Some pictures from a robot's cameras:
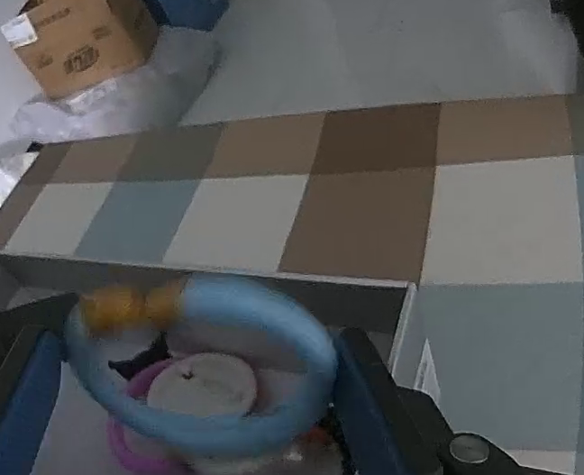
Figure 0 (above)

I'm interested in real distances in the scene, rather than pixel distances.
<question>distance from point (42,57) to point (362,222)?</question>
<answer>1052 millimeters.</answer>
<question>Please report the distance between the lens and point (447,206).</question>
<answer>229 millimeters.</answer>
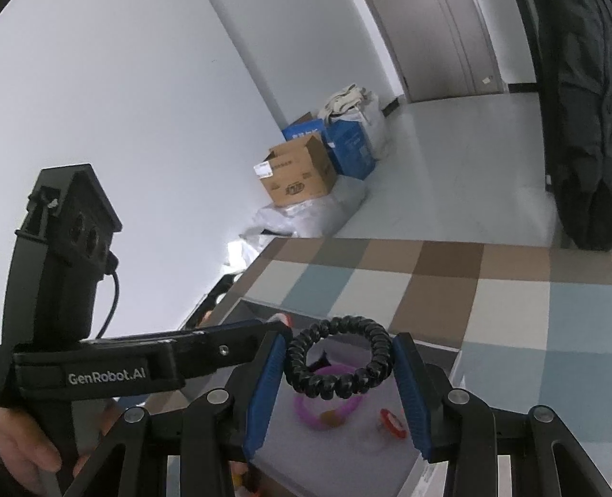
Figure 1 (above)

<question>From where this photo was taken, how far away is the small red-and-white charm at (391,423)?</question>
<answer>149 millimeters.</answer>
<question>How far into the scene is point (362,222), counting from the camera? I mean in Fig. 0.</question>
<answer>243 millimeters.</answer>
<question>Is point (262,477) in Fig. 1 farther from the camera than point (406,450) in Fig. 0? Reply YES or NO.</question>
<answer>YES.</answer>
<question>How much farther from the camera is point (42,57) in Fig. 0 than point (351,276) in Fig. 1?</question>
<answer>755 millimeters.</answer>
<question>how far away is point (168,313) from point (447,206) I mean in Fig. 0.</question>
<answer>144 millimeters.</answer>
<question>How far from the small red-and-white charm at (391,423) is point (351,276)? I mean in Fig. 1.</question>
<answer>168 millimeters.</answer>
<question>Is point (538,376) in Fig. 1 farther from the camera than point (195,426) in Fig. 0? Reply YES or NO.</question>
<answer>YES.</answer>
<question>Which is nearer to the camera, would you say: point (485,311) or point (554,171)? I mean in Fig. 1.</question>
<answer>Point (485,311).</answer>
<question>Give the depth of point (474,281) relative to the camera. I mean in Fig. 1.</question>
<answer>217 millimeters.</answer>
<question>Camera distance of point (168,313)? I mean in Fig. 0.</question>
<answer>124 millimeters.</answer>
